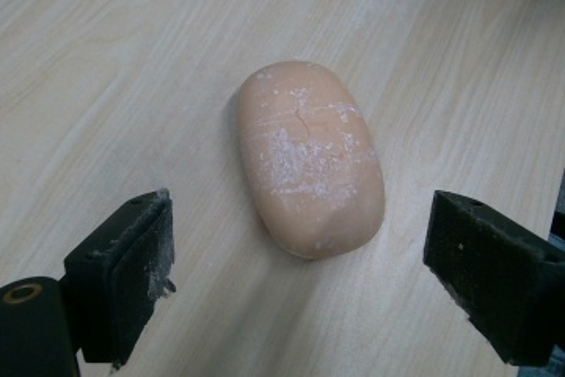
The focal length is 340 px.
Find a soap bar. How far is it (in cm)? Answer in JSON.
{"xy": [309, 157], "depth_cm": 14.0}
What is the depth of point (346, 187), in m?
0.14
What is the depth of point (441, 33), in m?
0.20
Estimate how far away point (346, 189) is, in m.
0.14
